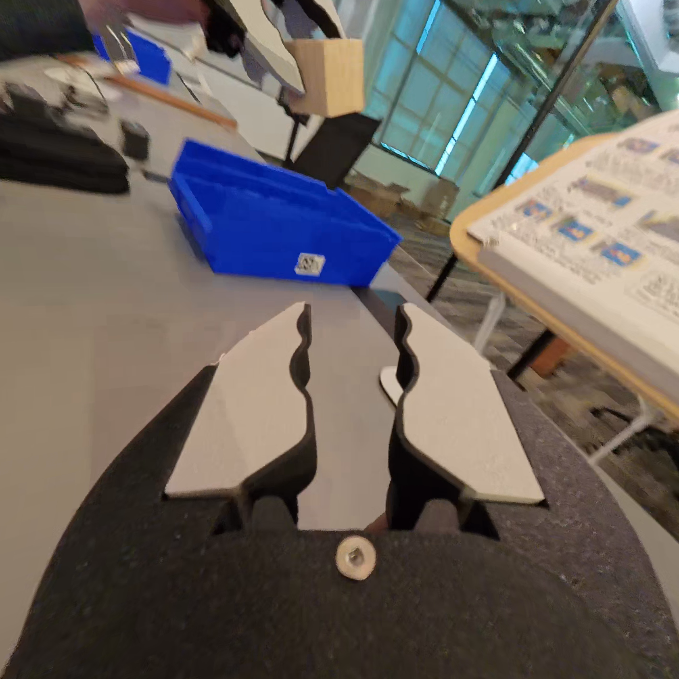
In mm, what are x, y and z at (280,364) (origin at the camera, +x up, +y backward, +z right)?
(-7, -93, -17)

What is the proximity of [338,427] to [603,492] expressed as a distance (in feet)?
0.791

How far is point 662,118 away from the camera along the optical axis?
1.108 ft

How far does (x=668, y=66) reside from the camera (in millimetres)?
2727

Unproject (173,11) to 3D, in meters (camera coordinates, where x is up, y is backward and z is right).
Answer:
(0.289, -0.286, -0.145)

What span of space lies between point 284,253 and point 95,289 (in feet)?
0.683

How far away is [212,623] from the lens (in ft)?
0.144

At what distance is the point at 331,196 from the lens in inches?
24.80

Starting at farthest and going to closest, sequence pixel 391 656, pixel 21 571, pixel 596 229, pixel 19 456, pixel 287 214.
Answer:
pixel 287 214 → pixel 596 229 → pixel 19 456 → pixel 21 571 → pixel 391 656

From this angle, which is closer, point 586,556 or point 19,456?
point 586,556

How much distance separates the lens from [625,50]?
2.958 meters

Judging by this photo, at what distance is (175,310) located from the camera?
0.329m

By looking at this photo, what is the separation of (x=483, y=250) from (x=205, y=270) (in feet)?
1.052

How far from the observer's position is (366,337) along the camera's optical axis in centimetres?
43.3

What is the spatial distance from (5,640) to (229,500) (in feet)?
0.528

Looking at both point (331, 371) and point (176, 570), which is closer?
point (176, 570)

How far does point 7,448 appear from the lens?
7.39 inches

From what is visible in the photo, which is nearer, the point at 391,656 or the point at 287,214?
the point at 391,656

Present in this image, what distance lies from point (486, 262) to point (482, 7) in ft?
18.180

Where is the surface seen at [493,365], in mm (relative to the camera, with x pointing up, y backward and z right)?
(-181, -2260, 1094)

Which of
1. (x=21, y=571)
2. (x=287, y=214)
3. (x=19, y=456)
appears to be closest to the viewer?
(x=21, y=571)

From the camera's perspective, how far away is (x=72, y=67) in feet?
3.894

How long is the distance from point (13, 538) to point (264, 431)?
0.576 feet
